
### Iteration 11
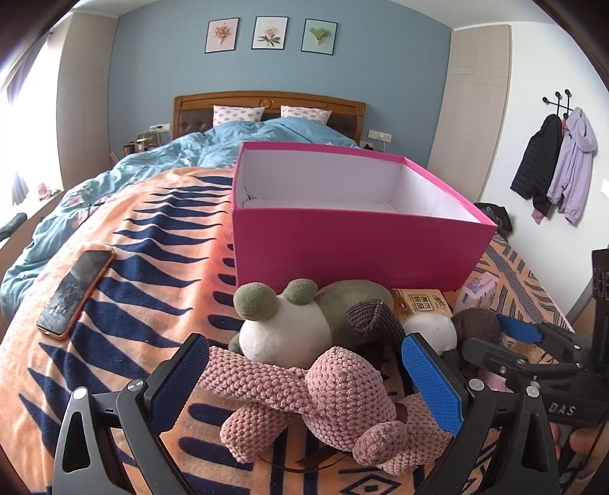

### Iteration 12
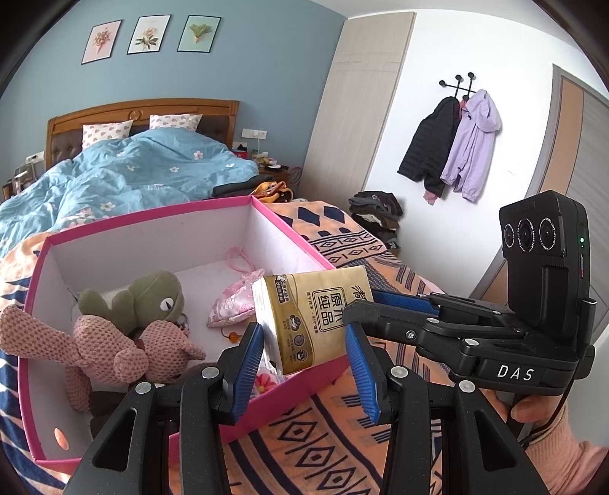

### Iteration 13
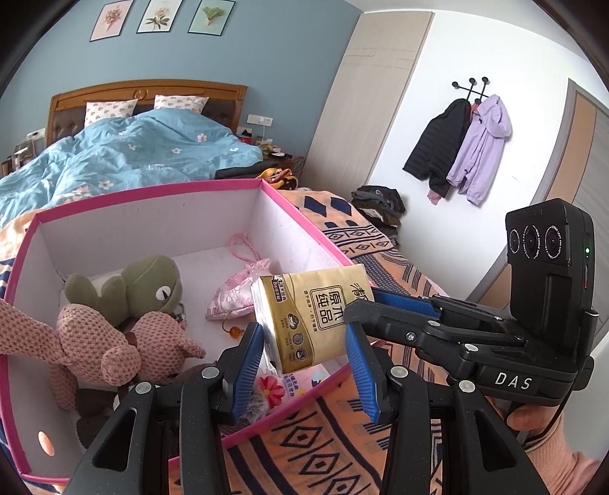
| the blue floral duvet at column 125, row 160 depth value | 64.9 centimetres. |
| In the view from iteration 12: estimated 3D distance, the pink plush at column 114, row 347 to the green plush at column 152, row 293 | 8.3 centimetres. |
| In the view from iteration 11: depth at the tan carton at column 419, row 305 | 21.4 centimetres. |
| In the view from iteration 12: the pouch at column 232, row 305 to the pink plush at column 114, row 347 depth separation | 10.8 centimetres. |
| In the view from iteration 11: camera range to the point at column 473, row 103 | 127.0 centimetres. |
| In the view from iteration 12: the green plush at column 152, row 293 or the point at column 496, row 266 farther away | The point at column 496, row 266. |
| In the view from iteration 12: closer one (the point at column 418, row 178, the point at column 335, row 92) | The point at column 418, row 178. |
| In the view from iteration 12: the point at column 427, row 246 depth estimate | 146.0 centimetres. |
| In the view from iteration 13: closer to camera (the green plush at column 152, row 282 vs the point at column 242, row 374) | The point at column 242, row 374. |
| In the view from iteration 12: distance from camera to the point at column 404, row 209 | 156.1 centimetres. |
